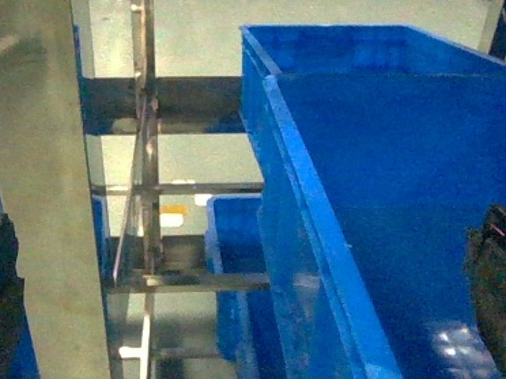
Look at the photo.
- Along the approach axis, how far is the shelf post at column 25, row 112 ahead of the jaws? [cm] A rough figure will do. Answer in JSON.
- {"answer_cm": 9}
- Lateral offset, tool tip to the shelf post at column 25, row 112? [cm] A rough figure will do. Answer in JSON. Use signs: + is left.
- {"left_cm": 7}
